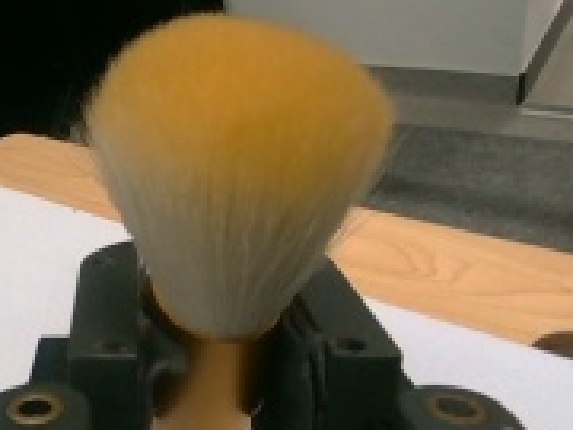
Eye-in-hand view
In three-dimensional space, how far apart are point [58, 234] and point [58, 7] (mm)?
About 1091 mm

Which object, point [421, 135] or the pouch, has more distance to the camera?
Not visible

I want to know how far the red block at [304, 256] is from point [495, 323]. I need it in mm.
No red block in view

